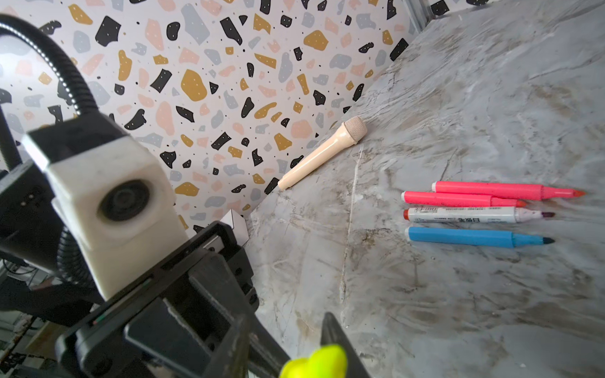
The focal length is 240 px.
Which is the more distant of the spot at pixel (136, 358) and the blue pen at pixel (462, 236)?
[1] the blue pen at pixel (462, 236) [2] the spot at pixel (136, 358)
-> 1
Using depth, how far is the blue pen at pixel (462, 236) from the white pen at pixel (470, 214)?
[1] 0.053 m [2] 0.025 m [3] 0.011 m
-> 2
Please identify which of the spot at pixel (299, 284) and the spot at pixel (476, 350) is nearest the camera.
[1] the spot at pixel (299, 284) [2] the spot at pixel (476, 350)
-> 2
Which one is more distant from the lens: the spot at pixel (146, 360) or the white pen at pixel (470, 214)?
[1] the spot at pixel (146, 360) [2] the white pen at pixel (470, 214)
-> 2
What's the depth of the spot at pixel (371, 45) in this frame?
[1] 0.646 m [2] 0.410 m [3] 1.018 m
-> 1
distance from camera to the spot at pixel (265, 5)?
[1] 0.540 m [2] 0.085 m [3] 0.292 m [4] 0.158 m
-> 1
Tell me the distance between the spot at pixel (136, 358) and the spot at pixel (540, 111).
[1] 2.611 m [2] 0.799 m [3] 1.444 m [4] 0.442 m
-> 4
